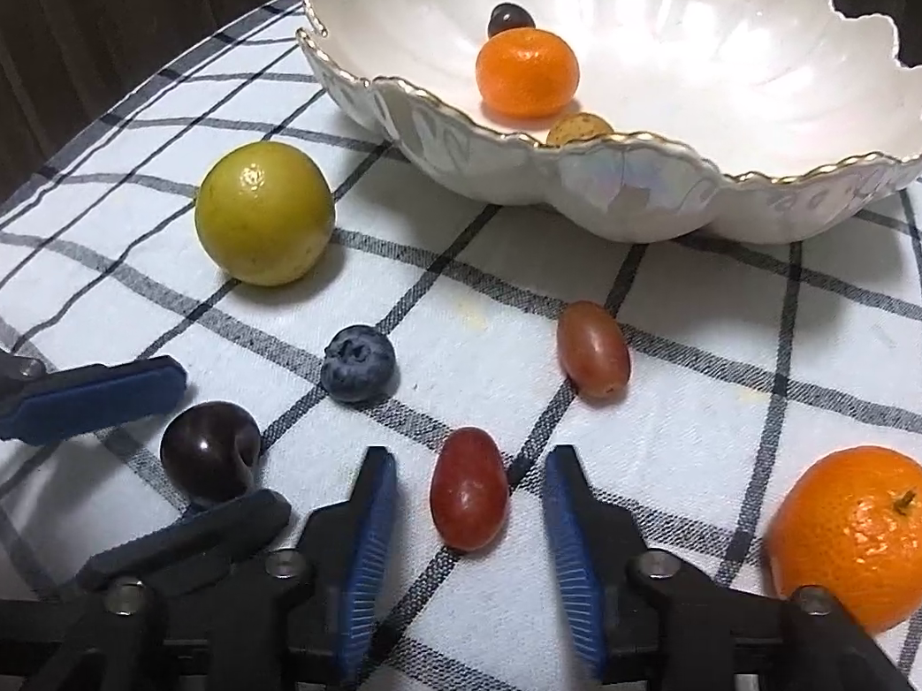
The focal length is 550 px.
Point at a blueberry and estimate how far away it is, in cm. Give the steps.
Pixel: (358, 364)
Edge pixels: (358, 324), (358, 407)
Size in pixels = 407 - 324 = 83 px
Actual size ≈ 2.3 cm
Depth = focal length * actual size / size in pixels = 550 * 2.3 / 83 = 15.2 cm
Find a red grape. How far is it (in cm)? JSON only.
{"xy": [468, 499], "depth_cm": 11.6}
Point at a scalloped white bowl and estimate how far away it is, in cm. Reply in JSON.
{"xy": [772, 201], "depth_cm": 12.1}
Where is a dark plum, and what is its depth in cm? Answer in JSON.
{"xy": [210, 451], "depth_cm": 11.8}
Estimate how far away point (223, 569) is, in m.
0.098
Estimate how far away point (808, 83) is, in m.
0.227
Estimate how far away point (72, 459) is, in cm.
13.6
